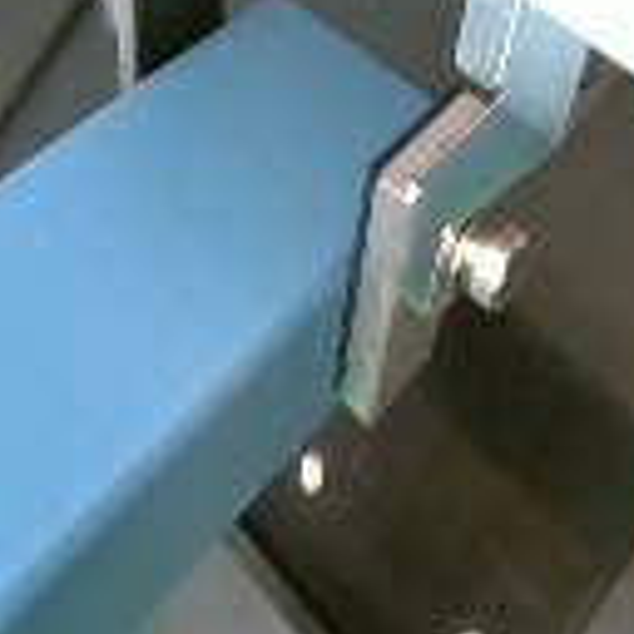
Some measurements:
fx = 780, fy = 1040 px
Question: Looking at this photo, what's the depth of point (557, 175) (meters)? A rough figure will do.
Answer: Approximately 0.32 m.

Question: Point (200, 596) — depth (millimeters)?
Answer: Approximately 307 mm.

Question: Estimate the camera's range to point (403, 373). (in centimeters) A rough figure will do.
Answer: Approximately 14 cm.

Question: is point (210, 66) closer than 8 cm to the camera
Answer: No.

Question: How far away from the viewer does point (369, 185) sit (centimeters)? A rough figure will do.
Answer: Approximately 12 cm.

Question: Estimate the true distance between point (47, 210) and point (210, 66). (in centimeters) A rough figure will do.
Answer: Approximately 4 cm.

